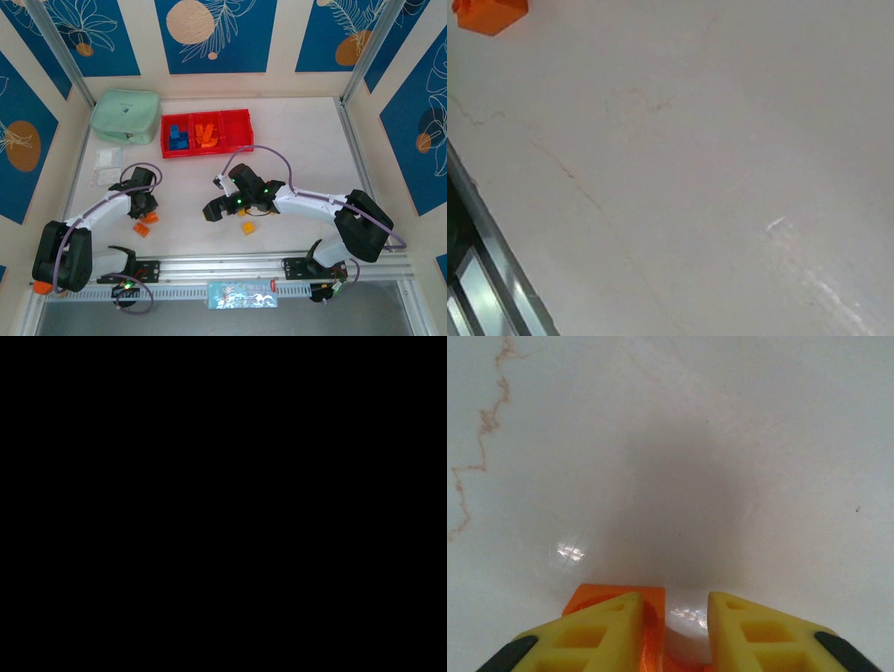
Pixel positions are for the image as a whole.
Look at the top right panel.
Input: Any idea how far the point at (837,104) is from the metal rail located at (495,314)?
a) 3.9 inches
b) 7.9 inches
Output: b) 7.9 inches
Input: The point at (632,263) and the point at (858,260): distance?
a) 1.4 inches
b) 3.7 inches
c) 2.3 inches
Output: b) 3.7 inches
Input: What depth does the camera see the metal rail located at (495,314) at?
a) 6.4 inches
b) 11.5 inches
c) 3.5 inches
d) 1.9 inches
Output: b) 11.5 inches
